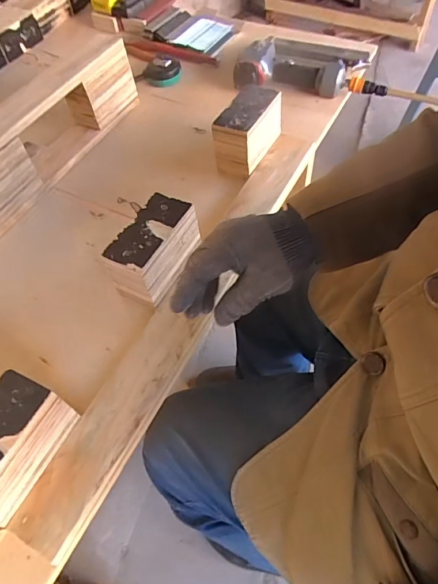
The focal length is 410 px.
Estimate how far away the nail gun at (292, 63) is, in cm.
78.6
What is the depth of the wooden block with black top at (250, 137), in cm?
65.4
